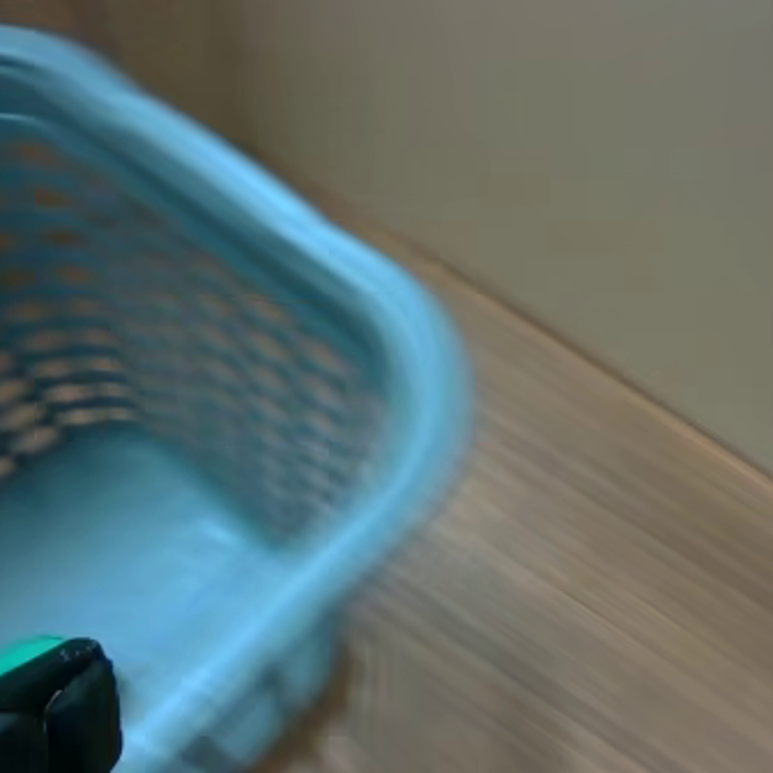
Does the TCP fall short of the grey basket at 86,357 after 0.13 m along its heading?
yes

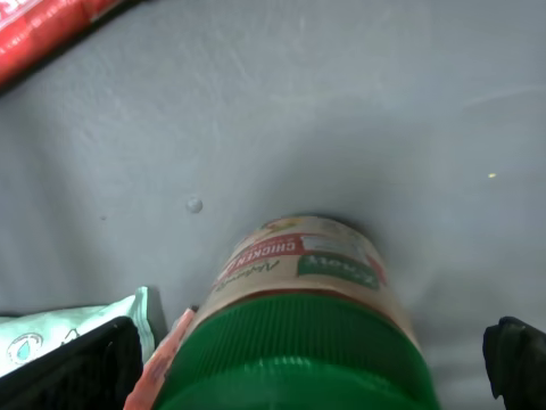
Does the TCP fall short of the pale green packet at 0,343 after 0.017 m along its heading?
yes

